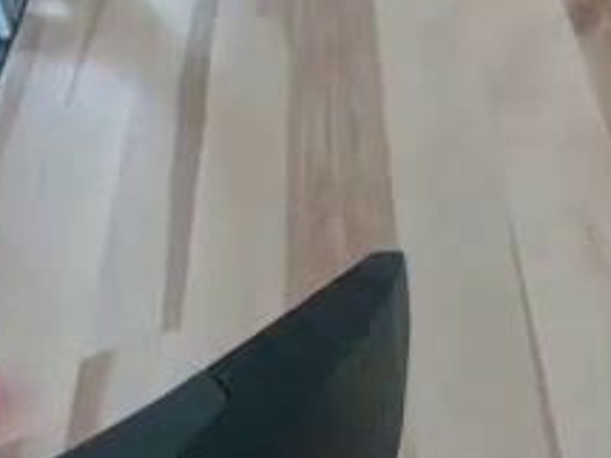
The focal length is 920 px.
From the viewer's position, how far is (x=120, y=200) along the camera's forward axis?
444mm

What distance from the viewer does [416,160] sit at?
369mm

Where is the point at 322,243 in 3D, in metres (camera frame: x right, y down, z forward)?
(0.008, 0.005, 0.367)

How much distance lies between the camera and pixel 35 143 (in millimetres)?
510

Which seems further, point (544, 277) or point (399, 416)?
point (544, 277)

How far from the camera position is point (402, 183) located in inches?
14.38

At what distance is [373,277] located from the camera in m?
0.098

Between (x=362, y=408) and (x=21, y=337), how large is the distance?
0.353 metres

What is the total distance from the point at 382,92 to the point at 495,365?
0.152 m

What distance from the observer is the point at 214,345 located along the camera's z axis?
36.1cm

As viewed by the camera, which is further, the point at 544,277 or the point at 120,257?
the point at 120,257

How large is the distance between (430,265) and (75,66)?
0.288 metres

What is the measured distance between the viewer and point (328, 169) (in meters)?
0.391

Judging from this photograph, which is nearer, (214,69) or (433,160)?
(433,160)

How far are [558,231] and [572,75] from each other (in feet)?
0.253

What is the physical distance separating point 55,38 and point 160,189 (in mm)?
187

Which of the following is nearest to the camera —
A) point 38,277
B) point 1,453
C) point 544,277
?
point 544,277

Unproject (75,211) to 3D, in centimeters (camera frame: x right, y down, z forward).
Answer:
(-10.1, -0.9, 45.5)

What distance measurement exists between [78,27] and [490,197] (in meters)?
0.324

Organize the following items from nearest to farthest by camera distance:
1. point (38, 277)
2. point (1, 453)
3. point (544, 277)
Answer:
point (544, 277)
point (1, 453)
point (38, 277)

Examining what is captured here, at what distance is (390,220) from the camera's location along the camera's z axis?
35.6 cm

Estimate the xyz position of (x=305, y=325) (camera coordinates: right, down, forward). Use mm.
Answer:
(0, 9, 87)

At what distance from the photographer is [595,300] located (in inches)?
11.42
